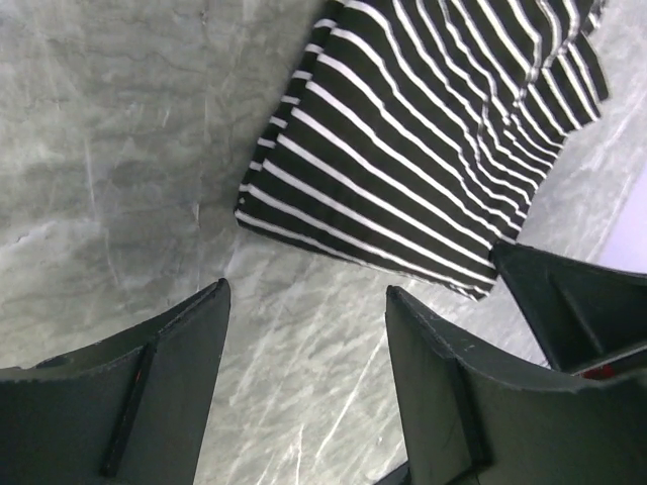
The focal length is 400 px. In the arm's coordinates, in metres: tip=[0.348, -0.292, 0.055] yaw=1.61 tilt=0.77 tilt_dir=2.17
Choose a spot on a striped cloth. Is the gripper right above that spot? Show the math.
Striped cloth: at (423, 120)
Going straight down, the gripper lands at: (251, 250)
Error right in the image: about 0.086 m
Error up in the image: about 0.050 m
Image right, in the arm's axes = (cos(yaw), sin(yaw)) = (cos(1.61), sin(1.61)) = (-0.039, 0.999)
Image up, in the arm's axes = (-sin(yaw), cos(yaw)) = (-0.999, -0.039)
Move = error right * image right + error up * image up = 0.086 * (-0.039, 0.999) + 0.050 * (-0.999, -0.039) = (-0.053, 0.084) m
Target = tip + move = (0.348, -0.292) + (-0.053, 0.084) = (0.295, -0.208) m
Distance to move = sqrt((-0.053)^2 + 0.084^2) = 0.099 m
Lined up (within 0.02 m)? 0.099 >= 0.02, so no
